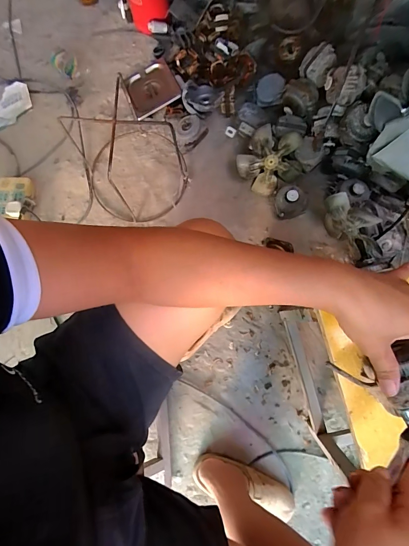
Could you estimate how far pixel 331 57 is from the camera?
77.3 centimetres

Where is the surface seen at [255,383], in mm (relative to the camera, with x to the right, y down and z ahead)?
(131, 286, 807)

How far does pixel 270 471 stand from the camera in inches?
30.50

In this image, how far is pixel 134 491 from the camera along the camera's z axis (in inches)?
14.51

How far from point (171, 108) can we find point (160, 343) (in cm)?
78.6

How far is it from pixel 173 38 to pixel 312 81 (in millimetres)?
472

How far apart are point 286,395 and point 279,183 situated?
0.582 m

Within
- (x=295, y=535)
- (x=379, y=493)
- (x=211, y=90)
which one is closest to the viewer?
(x=379, y=493)

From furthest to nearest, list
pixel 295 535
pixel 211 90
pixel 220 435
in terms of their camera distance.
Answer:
pixel 211 90, pixel 220 435, pixel 295 535

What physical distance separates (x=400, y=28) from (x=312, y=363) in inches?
35.25

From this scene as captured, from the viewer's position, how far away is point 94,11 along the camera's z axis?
1.052 metres

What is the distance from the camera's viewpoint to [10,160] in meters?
0.952

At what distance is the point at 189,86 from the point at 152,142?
187 millimetres

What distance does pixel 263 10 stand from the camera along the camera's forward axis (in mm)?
1007

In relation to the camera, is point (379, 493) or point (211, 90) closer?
point (379, 493)

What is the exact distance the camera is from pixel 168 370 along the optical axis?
41.5 cm

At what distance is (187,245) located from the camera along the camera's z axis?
0.297 m

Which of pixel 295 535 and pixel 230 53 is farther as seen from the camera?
pixel 230 53

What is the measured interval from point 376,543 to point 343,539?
0.070 feet

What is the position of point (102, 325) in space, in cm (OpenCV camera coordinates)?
(-12.4, 6.3, 37.8)

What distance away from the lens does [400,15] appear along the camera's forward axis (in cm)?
81.1

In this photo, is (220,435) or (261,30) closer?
(220,435)

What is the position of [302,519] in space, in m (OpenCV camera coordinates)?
(0.236, 0.591, 0.752)
